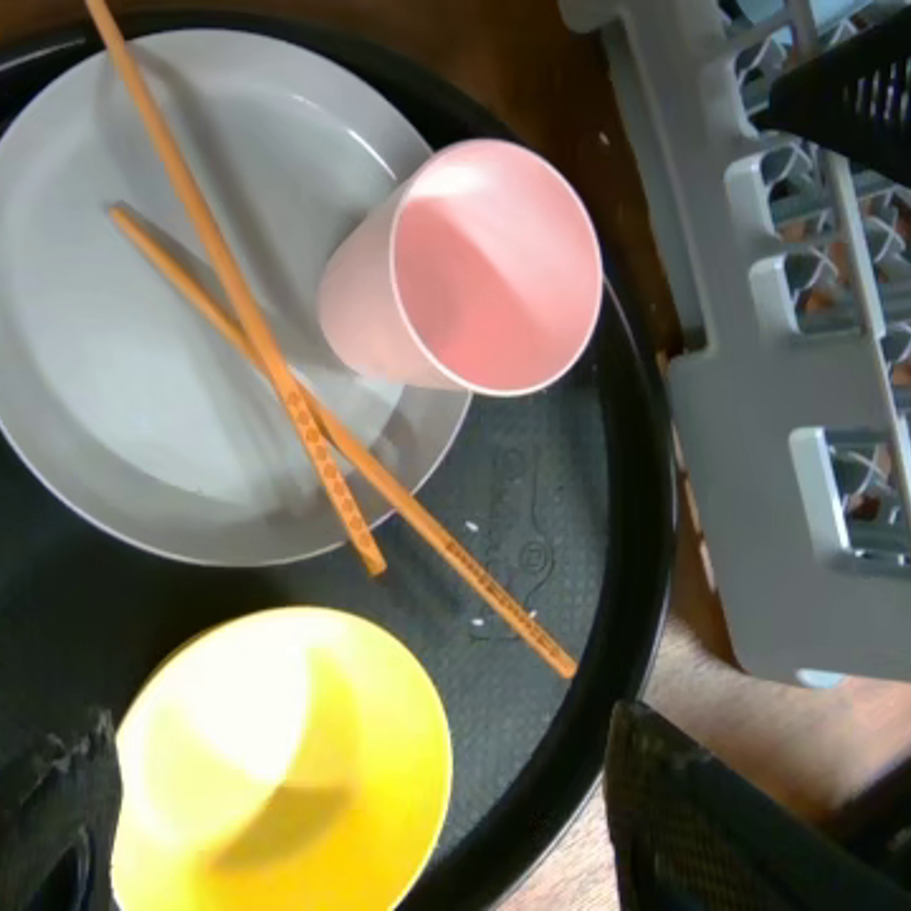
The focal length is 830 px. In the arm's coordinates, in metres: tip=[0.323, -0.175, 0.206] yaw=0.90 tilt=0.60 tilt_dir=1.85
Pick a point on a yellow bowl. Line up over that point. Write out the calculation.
Yellow bowl: at (284, 735)
Spot straight below the gripper: (141, 562)
Gap right in the image ~ 0.054 m
Gap up in the image ~ -0.067 m
Image right, in the arm's axes = (cos(yaw), sin(yaw)) = (cos(0.90), sin(0.90)) = (0.622, 0.783)
Image up, in the arm's axes = (-sin(yaw), cos(yaw)) = (-0.783, 0.622)
Move = gap right * image right + gap up * image up = 0.054 * (0.622, 0.783) + (-0.067) * (-0.783, 0.622) = (0.086, 0.001) m
New position = tip + move = (0.323, -0.175) + (0.086, 0.001) = (0.409, -0.174) m
Distance to move = sqrt(0.086**2 + 0.001**2) = 0.086 m
Lined up before moving (within 0.02 m)? 0.086 >= 0.02, so no
